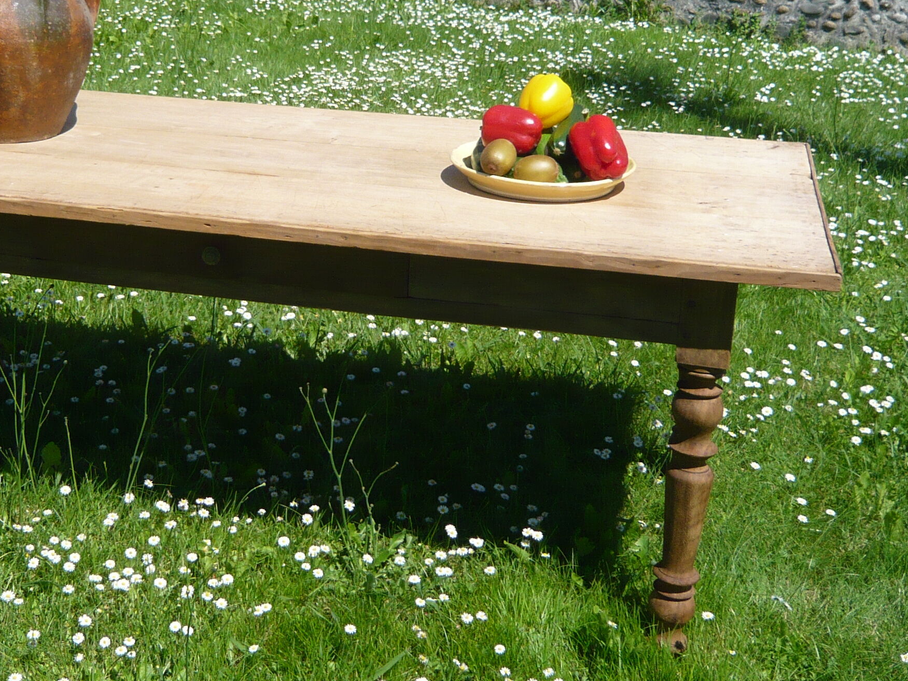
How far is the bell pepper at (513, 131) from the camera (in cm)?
256.3
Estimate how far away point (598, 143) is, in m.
2.519
